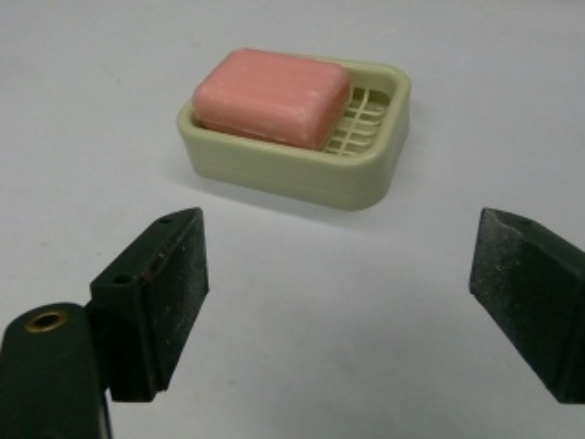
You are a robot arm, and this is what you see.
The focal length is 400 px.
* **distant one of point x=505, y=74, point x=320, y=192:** point x=505, y=74
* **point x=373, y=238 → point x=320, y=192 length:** 36 mm
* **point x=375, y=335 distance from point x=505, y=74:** 203 mm
